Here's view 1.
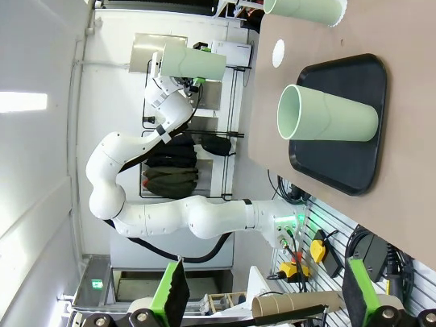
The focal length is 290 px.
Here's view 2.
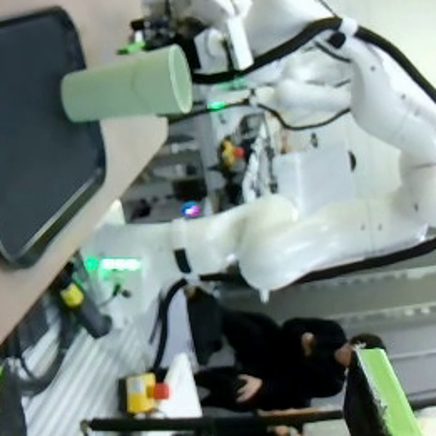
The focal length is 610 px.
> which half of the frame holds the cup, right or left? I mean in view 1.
right
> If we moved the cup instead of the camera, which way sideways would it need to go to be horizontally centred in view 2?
right
